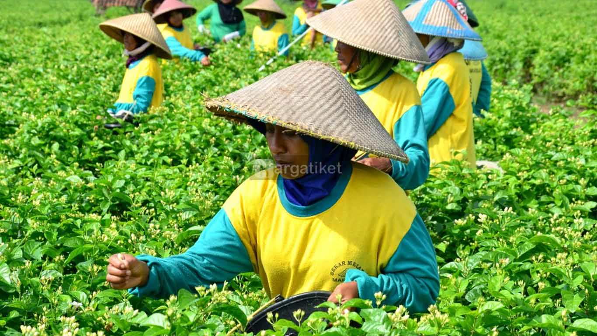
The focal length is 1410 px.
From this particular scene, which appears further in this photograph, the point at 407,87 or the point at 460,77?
the point at 460,77

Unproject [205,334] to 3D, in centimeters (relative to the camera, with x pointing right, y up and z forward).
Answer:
(-24, -43, 363)

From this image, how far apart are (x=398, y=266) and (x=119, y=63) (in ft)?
45.8

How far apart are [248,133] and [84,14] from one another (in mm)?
40628

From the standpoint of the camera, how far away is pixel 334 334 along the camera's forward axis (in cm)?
351

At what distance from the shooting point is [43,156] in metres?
9.70

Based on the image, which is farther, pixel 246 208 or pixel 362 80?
pixel 362 80

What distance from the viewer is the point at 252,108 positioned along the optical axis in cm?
431

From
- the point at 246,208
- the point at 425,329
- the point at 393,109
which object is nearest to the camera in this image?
the point at 425,329

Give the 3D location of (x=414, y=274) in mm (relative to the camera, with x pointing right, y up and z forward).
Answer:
(363, -331, 4395)

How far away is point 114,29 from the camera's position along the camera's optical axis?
12328 millimetres

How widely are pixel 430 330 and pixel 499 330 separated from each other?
2.72 ft

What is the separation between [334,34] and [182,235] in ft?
4.98

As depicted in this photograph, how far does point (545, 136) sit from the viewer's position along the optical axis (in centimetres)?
1195

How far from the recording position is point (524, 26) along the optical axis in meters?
31.9

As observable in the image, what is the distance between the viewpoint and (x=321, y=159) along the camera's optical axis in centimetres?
453

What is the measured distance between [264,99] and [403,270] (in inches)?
27.2

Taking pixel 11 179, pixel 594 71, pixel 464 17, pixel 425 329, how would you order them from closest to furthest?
pixel 425 329
pixel 11 179
pixel 464 17
pixel 594 71

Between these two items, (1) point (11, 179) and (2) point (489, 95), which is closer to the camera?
(1) point (11, 179)

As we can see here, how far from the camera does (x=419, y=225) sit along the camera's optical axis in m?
4.56

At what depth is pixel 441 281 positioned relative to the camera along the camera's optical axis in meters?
5.90

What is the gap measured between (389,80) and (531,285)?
1687mm

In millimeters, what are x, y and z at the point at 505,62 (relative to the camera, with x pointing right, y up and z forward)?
(3784, 1934, 25766)
